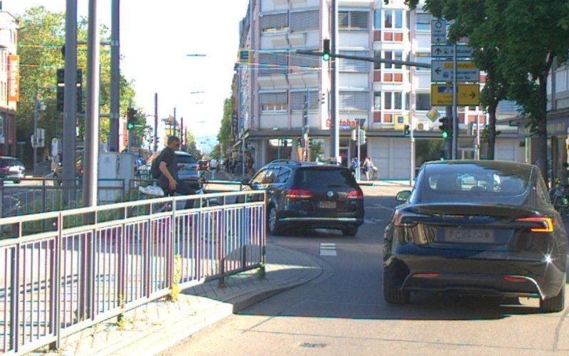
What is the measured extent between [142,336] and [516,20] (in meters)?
17.6

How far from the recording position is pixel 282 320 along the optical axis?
10619 millimetres

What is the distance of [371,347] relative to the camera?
9317 mm

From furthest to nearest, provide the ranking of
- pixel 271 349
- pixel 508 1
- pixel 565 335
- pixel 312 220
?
pixel 508 1 → pixel 312 220 → pixel 565 335 → pixel 271 349

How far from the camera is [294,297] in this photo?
480 inches

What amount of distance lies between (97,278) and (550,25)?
2160 centimetres

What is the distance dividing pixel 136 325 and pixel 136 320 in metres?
0.32

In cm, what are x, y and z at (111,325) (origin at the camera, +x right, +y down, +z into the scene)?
(-141, 115, 944)

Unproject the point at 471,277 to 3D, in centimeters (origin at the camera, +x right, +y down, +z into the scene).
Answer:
(174, 88, 1063)

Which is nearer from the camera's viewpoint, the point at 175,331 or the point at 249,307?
the point at 175,331

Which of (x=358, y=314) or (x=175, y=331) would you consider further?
(x=358, y=314)

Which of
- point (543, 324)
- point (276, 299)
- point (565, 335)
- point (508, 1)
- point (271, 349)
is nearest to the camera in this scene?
point (271, 349)

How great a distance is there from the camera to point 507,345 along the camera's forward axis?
378 inches

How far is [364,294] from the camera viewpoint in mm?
12481

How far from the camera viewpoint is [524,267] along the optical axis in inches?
418

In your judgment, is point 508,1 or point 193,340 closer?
point 193,340

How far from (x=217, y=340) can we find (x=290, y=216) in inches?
489

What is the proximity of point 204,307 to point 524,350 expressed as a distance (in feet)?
9.90

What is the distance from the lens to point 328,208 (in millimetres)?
21675

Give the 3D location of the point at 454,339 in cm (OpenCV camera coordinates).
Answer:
(146, 132, 986)

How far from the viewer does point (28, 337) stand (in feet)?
29.0

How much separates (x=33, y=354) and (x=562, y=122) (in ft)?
116

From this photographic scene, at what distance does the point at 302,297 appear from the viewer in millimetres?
12215
